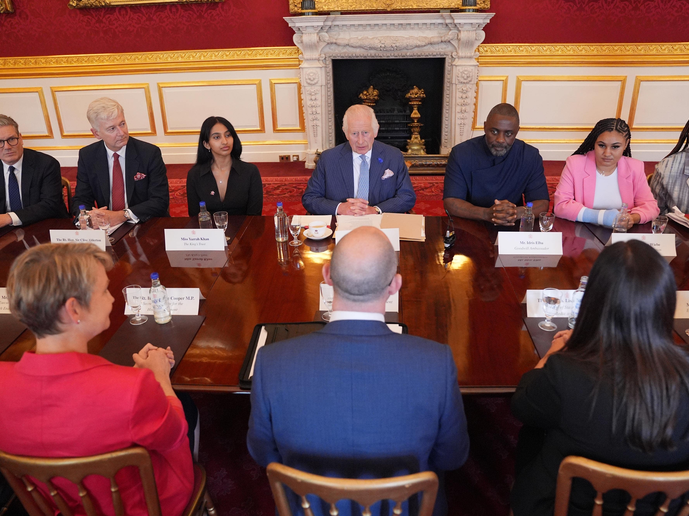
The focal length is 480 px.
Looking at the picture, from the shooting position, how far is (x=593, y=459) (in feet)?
3.75

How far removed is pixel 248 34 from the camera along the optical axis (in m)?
5.43

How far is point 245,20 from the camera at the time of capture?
537 centimetres

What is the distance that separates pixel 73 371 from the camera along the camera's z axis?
1.10 m

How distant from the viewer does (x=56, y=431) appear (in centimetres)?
110

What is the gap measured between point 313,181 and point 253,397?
6.40 feet

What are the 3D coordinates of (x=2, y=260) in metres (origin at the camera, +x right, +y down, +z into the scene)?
(-1.54, 0.01, 2.23)

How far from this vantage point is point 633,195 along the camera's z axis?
2.62 m

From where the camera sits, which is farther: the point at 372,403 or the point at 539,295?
the point at 539,295

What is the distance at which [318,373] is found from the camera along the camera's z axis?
41.4 inches

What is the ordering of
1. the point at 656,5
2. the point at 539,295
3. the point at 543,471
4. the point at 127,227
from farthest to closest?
the point at 656,5
the point at 127,227
the point at 539,295
the point at 543,471

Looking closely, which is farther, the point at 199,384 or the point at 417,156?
the point at 417,156

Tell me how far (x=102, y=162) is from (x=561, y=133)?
4889 mm

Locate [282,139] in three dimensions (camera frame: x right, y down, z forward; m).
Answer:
(-0.75, -1.44, 5.91)

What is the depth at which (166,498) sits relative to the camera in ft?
4.32

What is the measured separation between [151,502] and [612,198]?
2.62m

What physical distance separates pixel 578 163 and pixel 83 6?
5438 millimetres

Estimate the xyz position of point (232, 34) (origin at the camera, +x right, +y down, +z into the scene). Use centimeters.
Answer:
(-124, -250, 544)

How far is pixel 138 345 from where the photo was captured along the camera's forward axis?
5.17 feet

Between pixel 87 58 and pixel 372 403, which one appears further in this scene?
pixel 87 58

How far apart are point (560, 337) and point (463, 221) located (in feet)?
3.76

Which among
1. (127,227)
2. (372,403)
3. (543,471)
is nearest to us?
(372,403)

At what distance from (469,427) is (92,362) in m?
1.58
